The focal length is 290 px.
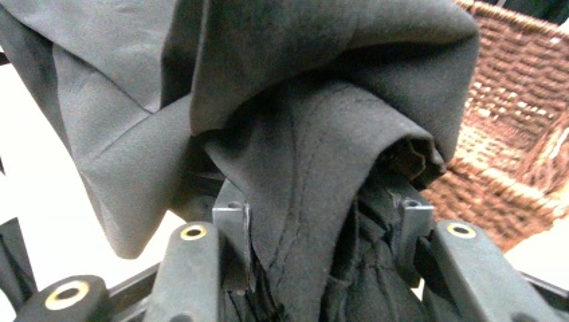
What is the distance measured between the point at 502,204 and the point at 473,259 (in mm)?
127

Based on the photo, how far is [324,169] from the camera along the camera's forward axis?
0.07 m

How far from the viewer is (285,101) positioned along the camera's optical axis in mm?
79

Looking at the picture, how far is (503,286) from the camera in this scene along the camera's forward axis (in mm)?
52

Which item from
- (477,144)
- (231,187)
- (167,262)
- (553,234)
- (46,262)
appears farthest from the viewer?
(477,144)

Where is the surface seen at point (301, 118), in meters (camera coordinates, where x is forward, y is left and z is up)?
(0.075, -0.004, 0.011)

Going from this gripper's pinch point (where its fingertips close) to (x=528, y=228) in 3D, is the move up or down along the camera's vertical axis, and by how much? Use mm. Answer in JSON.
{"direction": "down", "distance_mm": 30}

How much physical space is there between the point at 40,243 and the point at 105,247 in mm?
57

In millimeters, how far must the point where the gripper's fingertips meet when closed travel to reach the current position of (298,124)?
41

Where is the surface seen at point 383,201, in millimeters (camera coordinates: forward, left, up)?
(79, -27, -11)

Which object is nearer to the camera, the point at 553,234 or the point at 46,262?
the point at 46,262

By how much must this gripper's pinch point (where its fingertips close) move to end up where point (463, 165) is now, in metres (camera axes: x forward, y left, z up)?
(0.050, -0.092, 0.004)

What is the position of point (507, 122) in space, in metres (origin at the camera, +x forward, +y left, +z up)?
(0.365, -0.283, 0.048)

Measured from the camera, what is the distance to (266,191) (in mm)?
78

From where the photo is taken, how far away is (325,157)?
2.70 inches

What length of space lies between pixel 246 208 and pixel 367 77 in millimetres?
46

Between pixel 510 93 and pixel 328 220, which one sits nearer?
pixel 328 220

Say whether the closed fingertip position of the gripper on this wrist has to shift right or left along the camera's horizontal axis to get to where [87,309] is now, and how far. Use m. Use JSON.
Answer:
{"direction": "left", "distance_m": 0.043}

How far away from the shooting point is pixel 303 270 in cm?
6.8

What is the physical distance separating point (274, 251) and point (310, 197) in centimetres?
1.7

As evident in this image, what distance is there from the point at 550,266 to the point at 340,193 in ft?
1.01

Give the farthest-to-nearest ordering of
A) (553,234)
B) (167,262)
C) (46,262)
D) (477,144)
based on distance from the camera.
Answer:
1. (477,144)
2. (553,234)
3. (46,262)
4. (167,262)

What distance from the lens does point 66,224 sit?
267mm

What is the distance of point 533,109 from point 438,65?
0.37 meters

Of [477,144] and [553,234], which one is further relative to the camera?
[477,144]

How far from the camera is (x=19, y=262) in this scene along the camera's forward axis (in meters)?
0.24

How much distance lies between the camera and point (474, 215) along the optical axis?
17.5cm
